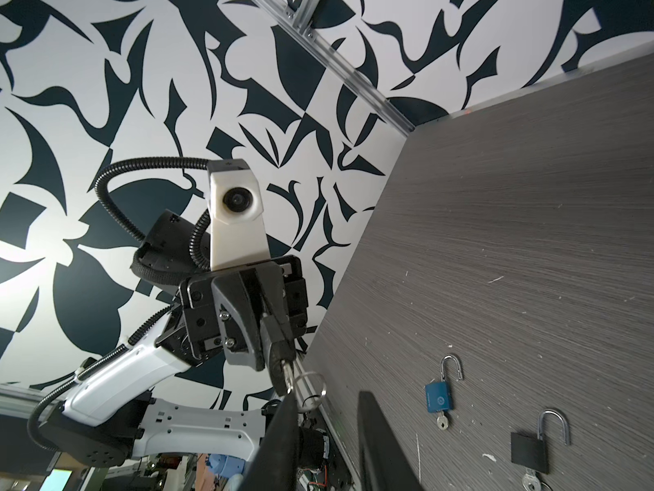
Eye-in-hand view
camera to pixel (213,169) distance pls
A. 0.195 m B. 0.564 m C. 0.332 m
A
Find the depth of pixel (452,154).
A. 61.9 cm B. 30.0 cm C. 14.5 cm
A
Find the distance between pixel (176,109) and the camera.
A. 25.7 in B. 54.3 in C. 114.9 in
A
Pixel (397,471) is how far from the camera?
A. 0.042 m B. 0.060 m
B
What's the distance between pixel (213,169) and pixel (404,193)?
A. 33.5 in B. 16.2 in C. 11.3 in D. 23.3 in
D
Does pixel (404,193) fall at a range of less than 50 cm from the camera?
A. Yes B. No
B
